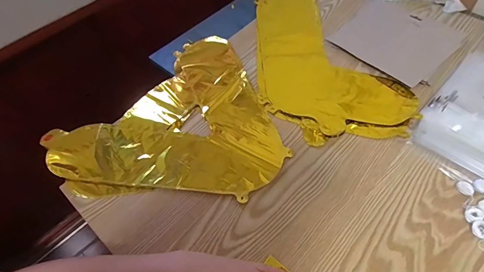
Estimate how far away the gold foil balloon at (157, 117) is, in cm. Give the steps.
Opposite edges: (54, 174), (239, 58)
Physical size ≈ 37.6 cm
Size in pixels = √((239 - 54)² + (174 - 58)²) = 218 px
Focal length ≈ 310 px
Depth = focal length · physical size / size in pixels = 310 · 37.6 / 218 = 53.5 cm
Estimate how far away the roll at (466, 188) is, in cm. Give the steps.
Opposite edges: (455, 185), (474, 191)
Physical size ≈ 2.7 cm
Size in pixels = √((474 - 455)² + (191 - 185)²) = 20 px
Depth = focal length · physical size / size in pixels = 310 · 2.7 / 20 = 41.9 cm
